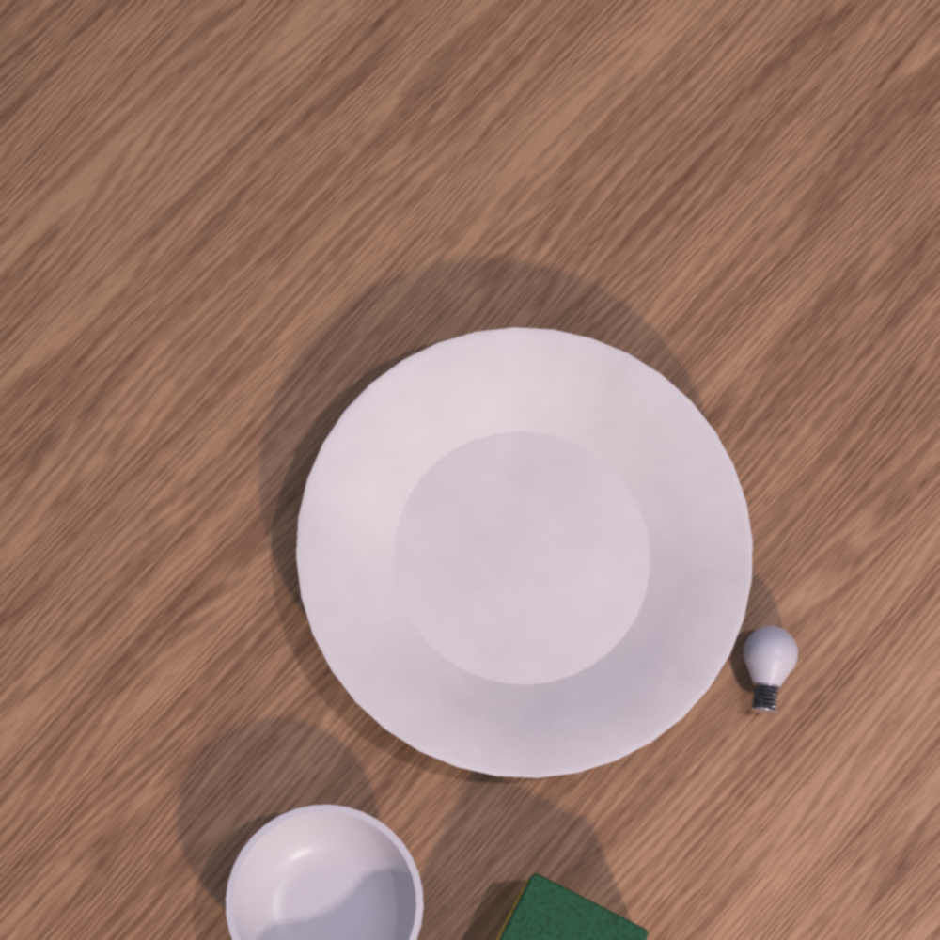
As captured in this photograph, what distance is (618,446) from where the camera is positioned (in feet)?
4.440

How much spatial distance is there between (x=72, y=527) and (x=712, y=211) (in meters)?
0.328

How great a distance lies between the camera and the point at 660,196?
1.388 metres

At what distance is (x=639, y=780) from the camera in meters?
1.330

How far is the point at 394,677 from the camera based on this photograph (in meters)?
1.319

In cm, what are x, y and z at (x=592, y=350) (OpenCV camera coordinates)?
(5.5, -5.4, 134.7)

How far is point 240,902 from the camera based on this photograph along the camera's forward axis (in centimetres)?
128.8

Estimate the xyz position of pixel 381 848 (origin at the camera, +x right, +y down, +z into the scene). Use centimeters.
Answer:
(-3.9, 16.4, 130.0)

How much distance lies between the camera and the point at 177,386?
1354 millimetres

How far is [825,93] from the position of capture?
4.604 ft

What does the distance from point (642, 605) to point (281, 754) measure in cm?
17.4

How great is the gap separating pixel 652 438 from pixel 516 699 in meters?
0.134

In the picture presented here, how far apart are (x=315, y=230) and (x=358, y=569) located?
161mm

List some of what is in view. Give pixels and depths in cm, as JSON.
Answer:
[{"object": "plate", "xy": [524, 552], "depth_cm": 134.4}]

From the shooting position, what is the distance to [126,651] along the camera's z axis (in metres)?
1.327
